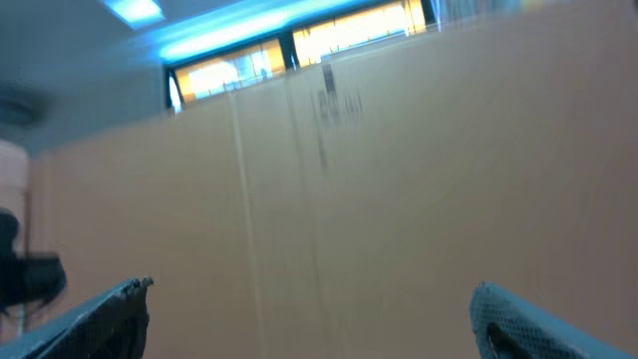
Estimate how far from the lens the spot at (425, 260) is.
609 mm
Which is at a greater distance from the camera, the spot at (261, 103) or the spot at (121, 29)?
the spot at (121, 29)
What's the distance between the spot at (184, 203) and the spot at (34, 285)?
346 mm
Compute the depth of the spot at (184, 203) in camera coordinates.
769 mm
